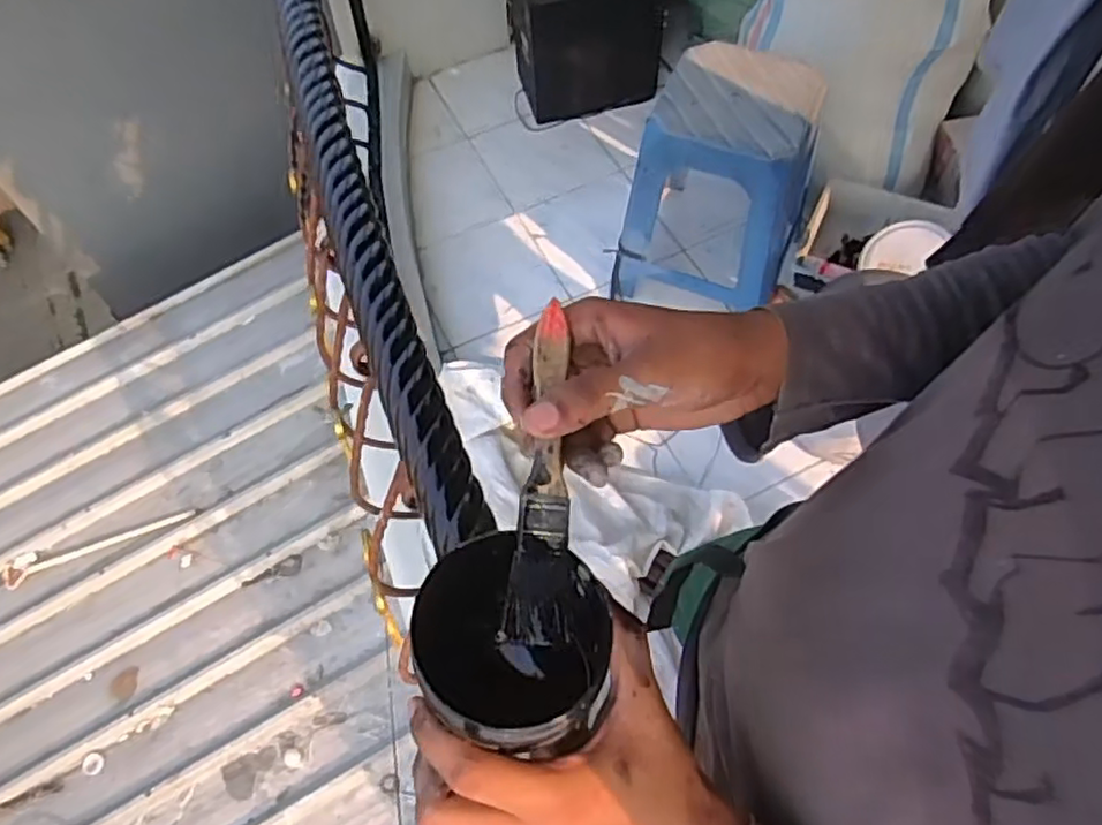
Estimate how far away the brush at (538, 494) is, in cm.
34.5
